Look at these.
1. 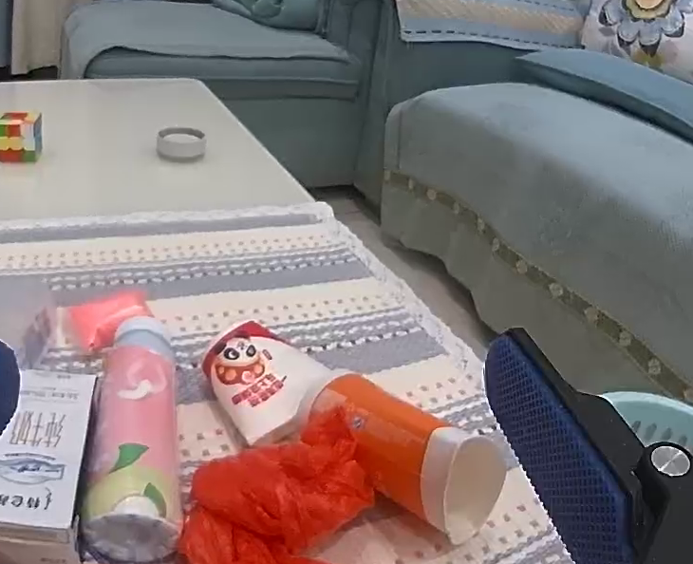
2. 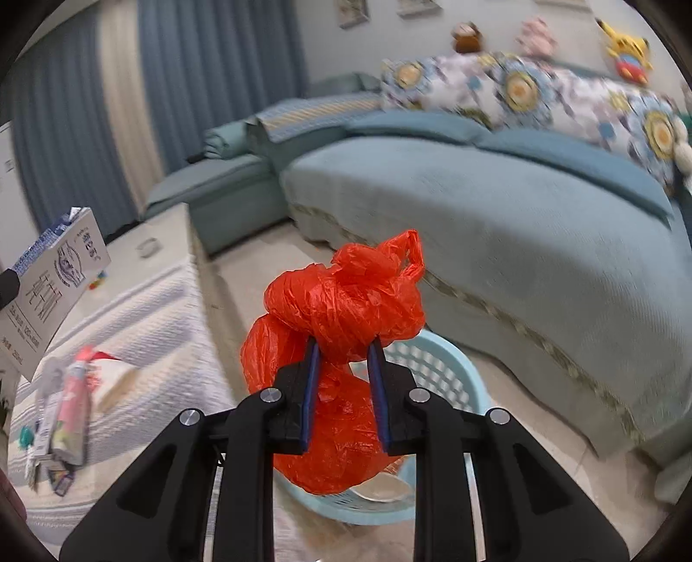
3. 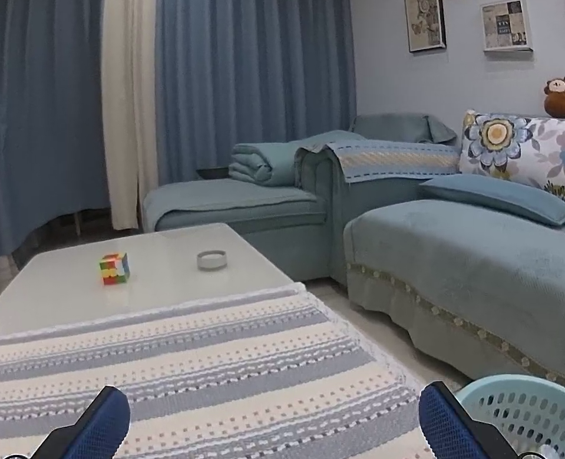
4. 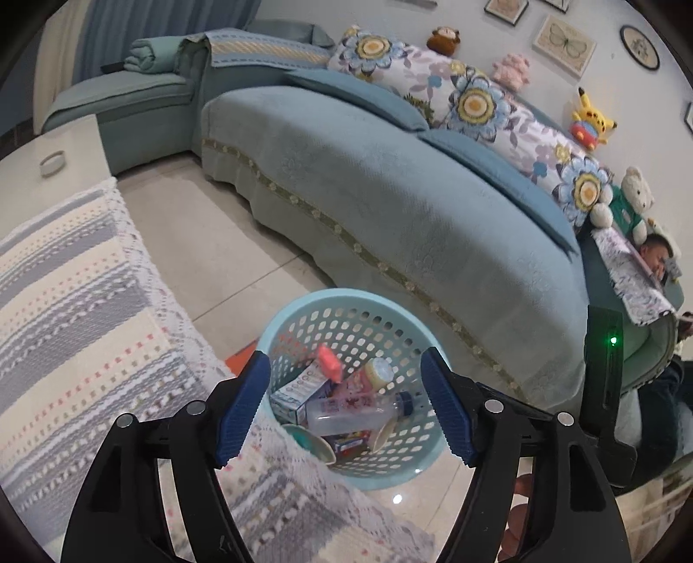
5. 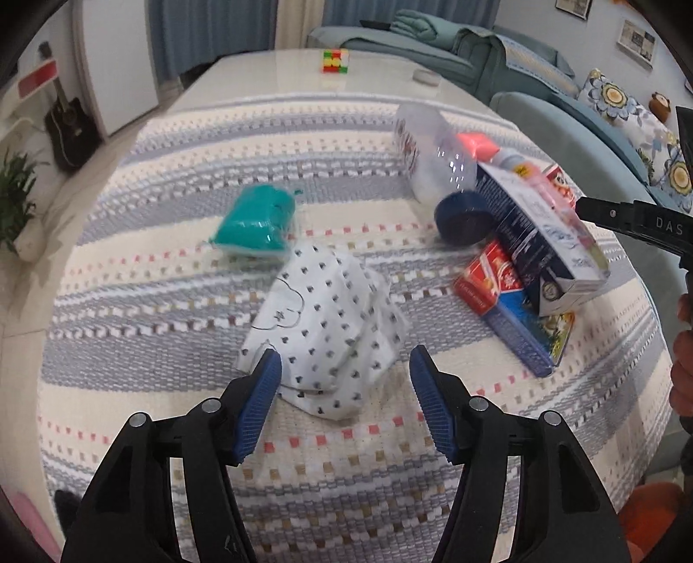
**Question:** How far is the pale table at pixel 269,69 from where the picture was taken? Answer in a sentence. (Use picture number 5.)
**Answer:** I'd estimate 17.6 in.

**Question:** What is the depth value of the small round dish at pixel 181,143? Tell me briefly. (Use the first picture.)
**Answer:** Approximately 29.4 in.

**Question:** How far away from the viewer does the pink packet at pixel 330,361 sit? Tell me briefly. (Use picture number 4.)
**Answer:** Close to 16.7 in.

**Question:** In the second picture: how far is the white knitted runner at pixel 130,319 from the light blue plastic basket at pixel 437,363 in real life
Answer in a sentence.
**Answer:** My estimate is 21.0 in.

